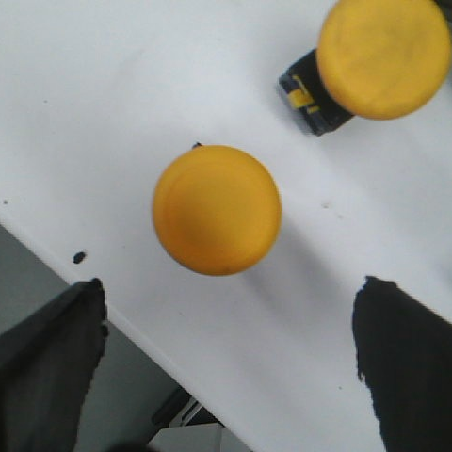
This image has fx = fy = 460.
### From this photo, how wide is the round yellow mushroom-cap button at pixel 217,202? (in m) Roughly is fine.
0.04 m

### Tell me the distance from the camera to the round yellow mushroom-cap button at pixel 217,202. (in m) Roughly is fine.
0.13 m

